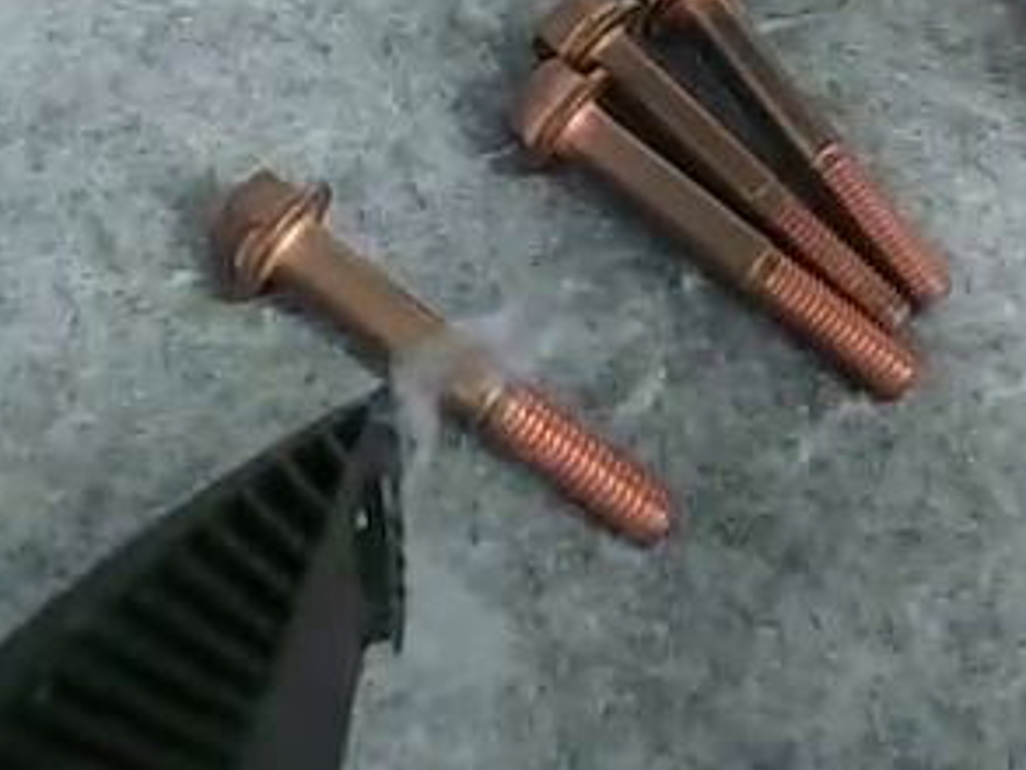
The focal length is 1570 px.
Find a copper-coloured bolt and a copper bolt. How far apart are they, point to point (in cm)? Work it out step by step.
Copper-coloured bolt: pixel (558, 120), depth ≈ 24.8 cm
Copper bolt: pixel (590, 26), depth ≈ 26.2 cm
Offset across the image ≈ 1.7 cm
Depth offset = 26.2 − 24.8 = 1.4 cm
Straight-line distance = √(offset across the image² + depth offset²) = √(1.7² + 1.4²) = 2.2 cm
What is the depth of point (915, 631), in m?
0.22
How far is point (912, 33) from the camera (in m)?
0.30
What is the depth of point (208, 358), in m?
0.22
